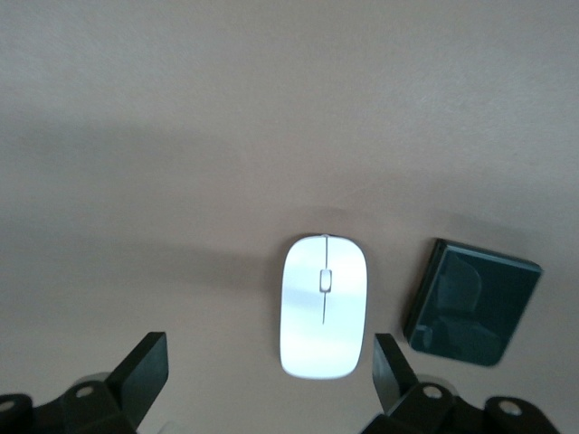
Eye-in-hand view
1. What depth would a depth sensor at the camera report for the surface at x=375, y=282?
~9.7 inches
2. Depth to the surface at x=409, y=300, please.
~9.9 inches
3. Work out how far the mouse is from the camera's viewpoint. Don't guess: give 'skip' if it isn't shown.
~8.8 inches
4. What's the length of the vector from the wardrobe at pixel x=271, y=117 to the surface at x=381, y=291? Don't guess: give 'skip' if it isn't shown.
skip
